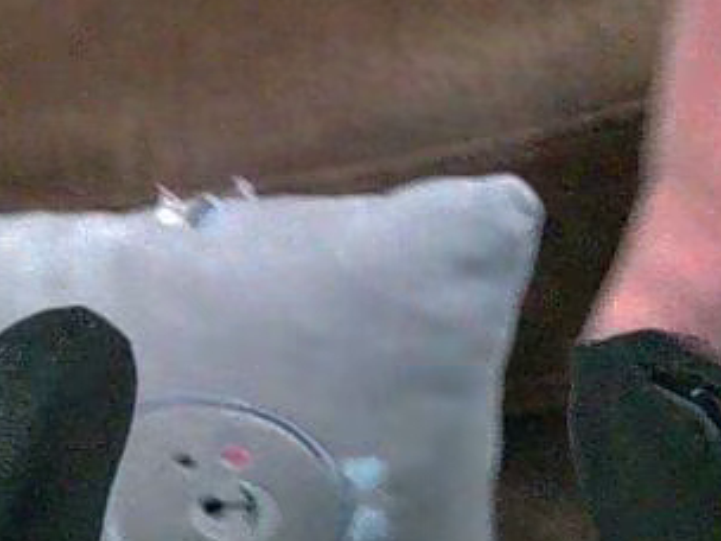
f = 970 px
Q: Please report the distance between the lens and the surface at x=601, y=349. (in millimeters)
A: 100 mm
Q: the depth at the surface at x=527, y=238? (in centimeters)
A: 30.0 cm
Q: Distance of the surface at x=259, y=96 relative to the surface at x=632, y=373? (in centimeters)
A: 30.6 cm
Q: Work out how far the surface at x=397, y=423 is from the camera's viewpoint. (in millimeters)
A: 295 mm
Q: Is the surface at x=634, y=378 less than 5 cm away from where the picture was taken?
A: no
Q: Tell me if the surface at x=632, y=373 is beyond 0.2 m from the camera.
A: no
